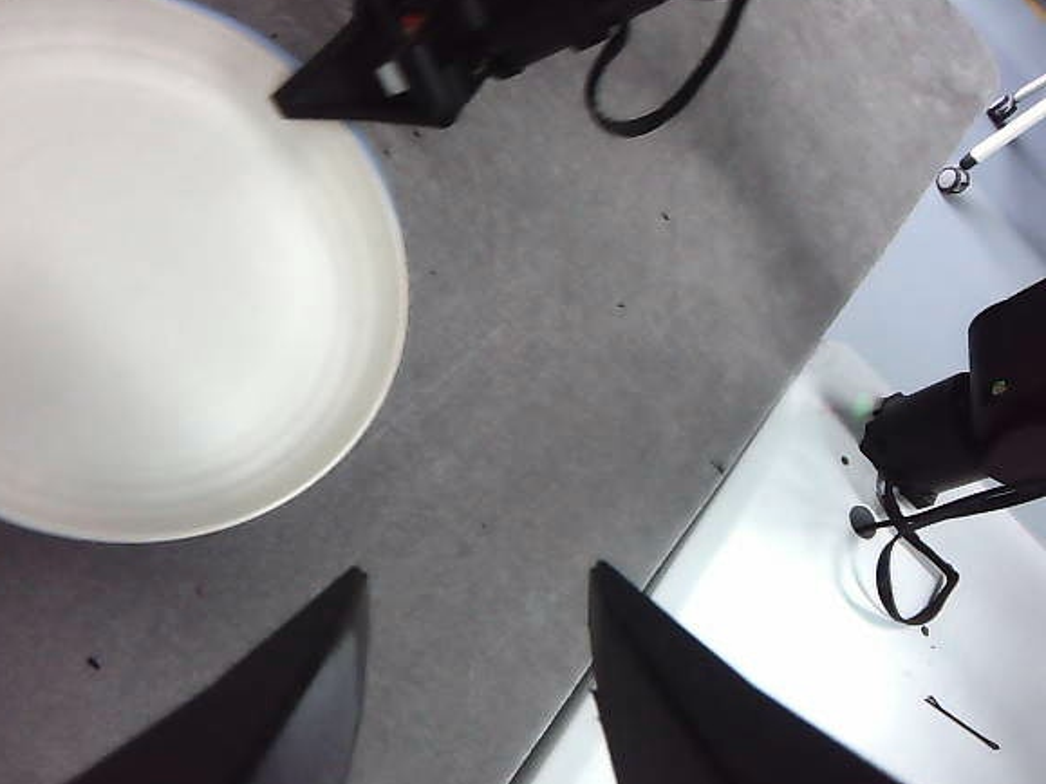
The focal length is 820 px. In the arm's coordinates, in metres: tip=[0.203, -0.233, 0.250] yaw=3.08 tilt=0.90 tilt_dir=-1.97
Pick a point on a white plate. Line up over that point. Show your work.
White plate: at (152, 273)
Where the gripper would land: (258, 727)
Gap right in the picture ~ -0.066 m
Gap up in the picture ~ 0.153 m
Picture right, in the arm's axes = (cos(yaw), sin(yaw)) = (cos(3.08), sin(3.08)) = (-0.998, 0.062)
Picture up, in the arm's axes = (-sin(yaw), cos(yaw)) = (-0.062, -0.998)
Move = gap right * picture right + gap up * picture up = -0.066 * (-0.998, 0.062) + 0.153 * (-0.062, -0.998) = (0.056, -0.157) m
Goal = tip + move = (0.203, -0.233) + (0.056, -0.157) = (0.259, -0.390) m
Length of the move = sqrt(0.056**2 + (-0.157)**2) = 0.167 m
Lined up to begin with (within 0.02 m)? 0.167 >= 0.02, so no
